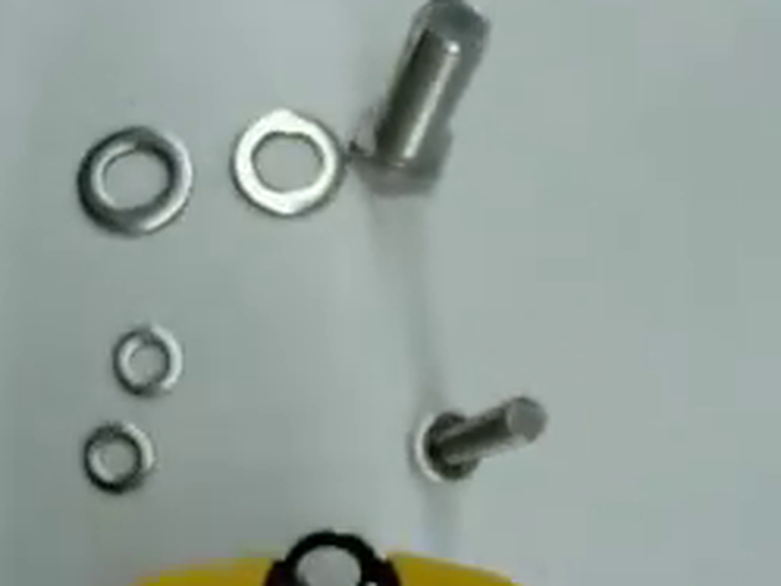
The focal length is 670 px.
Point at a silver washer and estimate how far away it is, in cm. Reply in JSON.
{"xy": [280, 123], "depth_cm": 21.0}
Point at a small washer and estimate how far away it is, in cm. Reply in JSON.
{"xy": [120, 437], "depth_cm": 17.1}
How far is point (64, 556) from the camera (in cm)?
15.8
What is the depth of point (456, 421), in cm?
18.1
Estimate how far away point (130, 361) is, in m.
0.180
